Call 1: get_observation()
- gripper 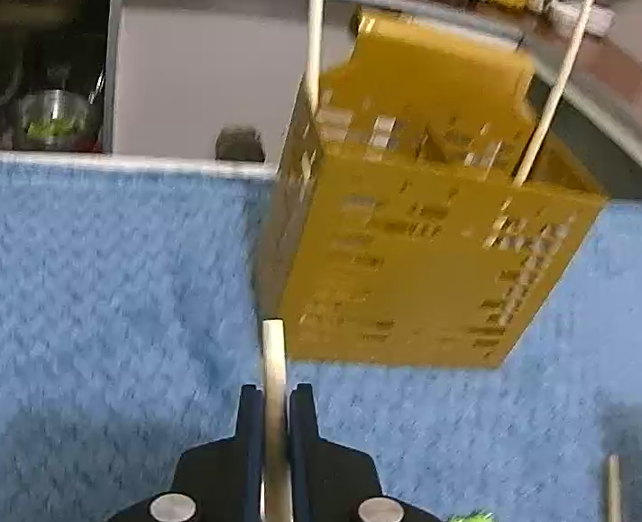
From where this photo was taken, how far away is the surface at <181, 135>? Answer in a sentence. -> The distance from the camera to the surface at <181, 135> is 121.6 cm.
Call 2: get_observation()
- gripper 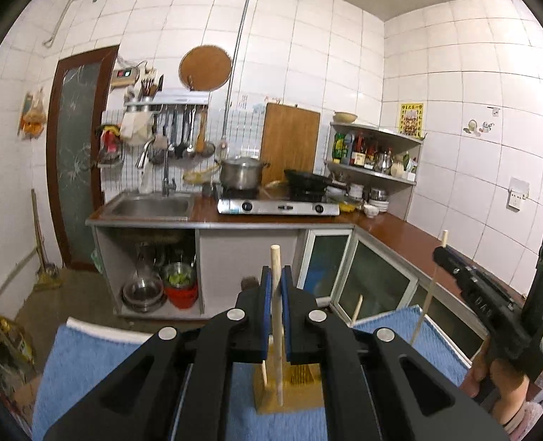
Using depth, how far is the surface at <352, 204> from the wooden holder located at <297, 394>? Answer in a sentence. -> Measured in 3D, the distance from the surface at <352, 204> to the wooden holder located at <297, 394> is 137.0 cm.
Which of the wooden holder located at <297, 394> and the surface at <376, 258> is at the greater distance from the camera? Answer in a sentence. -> Between the wooden holder located at <297, 394> and the surface at <376, 258>, the more distant from the lens is the surface at <376, 258>.
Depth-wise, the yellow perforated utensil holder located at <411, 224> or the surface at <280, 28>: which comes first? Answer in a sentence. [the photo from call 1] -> Looking at the yellow perforated utensil holder located at <411, 224> and the surface at <280, 28>, what sits nearer the lens is the yellow perforated utensil holder located at <411, 224>.
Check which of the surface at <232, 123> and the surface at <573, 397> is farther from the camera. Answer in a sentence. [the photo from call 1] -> Of the pair the surface at <232, 123> and the surface at <573, 397>, the one farther out is the surface at <232, 123>.
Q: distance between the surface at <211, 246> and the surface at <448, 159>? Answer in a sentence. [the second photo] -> A string stretched from the surface at <211, 246> to the surface at <448, 159> would measure 161.8 cm.
